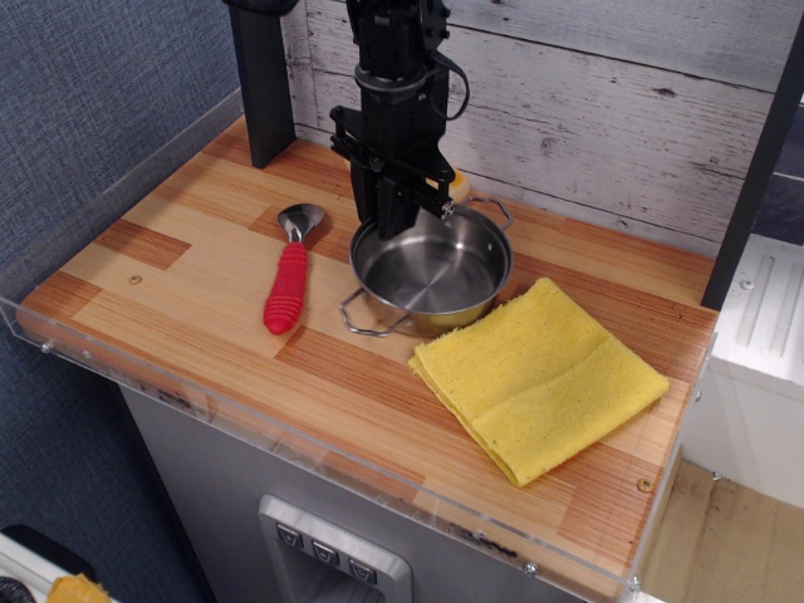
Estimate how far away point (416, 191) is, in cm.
45.6
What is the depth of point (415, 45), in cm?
41.6
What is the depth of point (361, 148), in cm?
47.7
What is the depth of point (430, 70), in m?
0.43
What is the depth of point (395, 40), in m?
0.41
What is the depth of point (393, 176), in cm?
45.7
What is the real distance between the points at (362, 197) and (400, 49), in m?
0.11
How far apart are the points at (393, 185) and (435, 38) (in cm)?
8.6
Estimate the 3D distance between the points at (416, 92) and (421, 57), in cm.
2.1
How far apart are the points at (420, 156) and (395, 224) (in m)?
0.05
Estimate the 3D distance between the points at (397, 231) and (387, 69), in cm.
11.1
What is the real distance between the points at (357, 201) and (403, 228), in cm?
3.4
